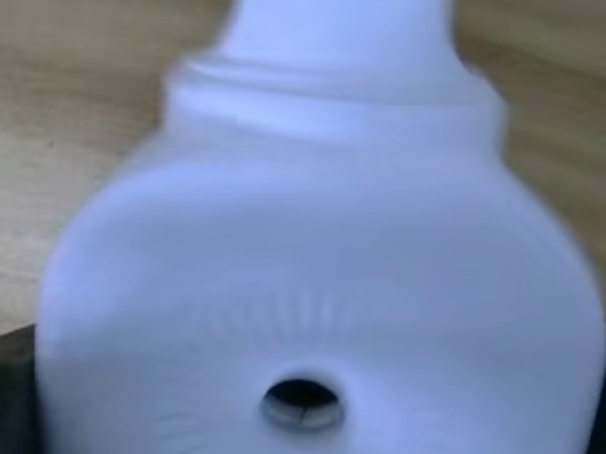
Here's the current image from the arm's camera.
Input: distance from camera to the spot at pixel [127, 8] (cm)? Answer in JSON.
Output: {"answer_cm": 10.1}
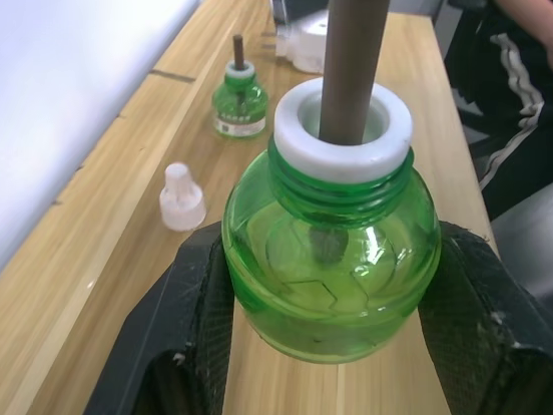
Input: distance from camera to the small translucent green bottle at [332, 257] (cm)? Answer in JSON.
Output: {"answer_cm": 6.9}
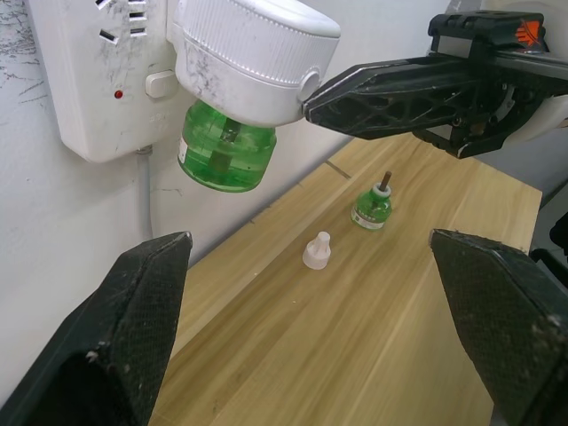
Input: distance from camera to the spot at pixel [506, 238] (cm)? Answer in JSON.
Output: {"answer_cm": 43.8}
